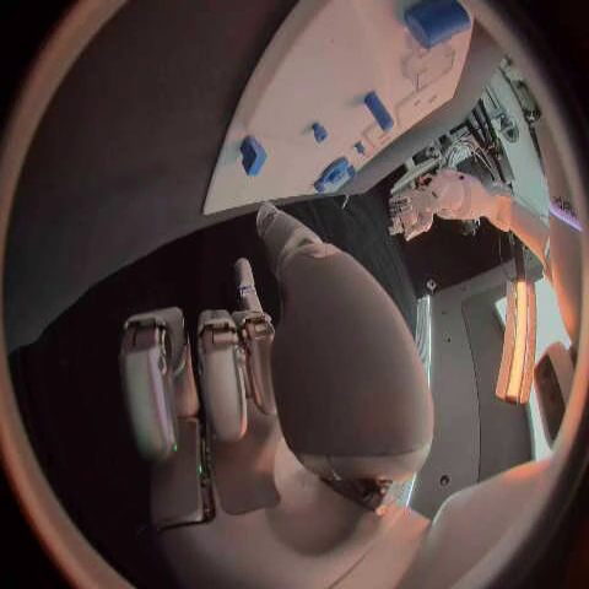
[request] How far does the camera sit from the spot at pixel (180, 187)? (Unit: centimeters) No need to be exact.
[reply] About 13 cm
[request] Is the gap between the camera and the spot at pixel (176, 220) smaller than 8 cm? Answer yes or no.
[reply] No
[request] How far away from the viewer does the spot at pixel (244, 188) sit? (Unit: centimeters) No need to be exact.
[reply] About 20 cm
